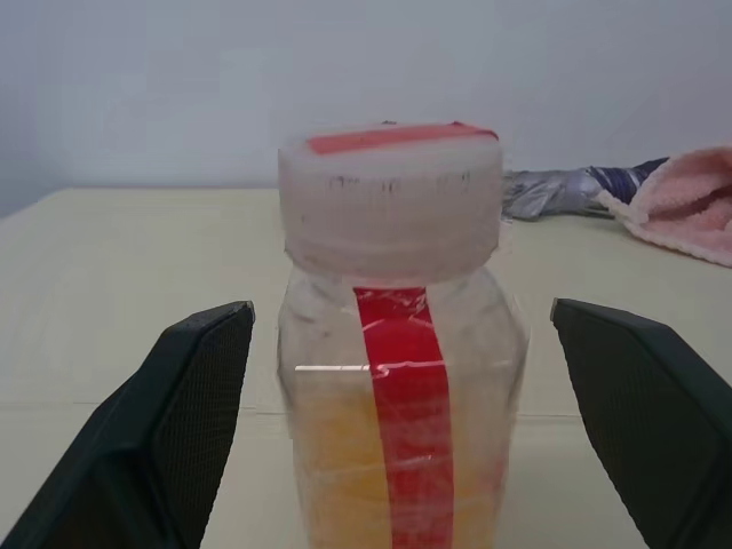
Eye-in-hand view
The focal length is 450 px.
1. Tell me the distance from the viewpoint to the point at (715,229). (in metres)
0.389
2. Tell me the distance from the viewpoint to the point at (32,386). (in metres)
0.260
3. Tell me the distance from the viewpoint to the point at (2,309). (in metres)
0.340
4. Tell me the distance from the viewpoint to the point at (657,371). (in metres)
0.067
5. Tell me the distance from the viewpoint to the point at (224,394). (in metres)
0.082
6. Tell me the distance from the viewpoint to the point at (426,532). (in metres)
0.103
